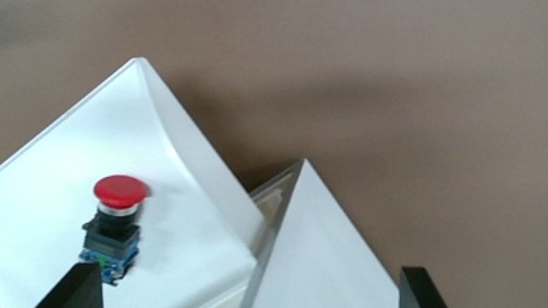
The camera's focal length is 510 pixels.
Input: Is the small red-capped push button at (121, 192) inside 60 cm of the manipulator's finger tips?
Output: yes
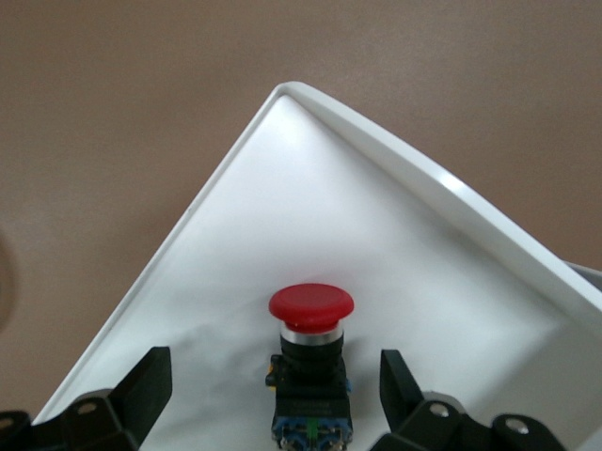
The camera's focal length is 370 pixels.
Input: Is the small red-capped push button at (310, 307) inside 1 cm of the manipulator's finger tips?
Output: no
